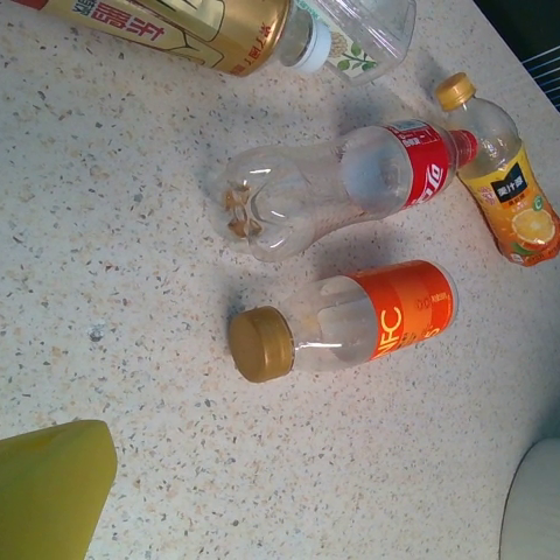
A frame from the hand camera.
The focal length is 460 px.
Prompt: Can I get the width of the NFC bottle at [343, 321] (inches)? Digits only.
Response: 2.1

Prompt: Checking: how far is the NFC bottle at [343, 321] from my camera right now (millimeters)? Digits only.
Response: 263

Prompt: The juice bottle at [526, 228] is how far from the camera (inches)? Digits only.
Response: 17.3

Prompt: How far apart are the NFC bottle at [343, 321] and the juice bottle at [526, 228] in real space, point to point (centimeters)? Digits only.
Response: 26.4

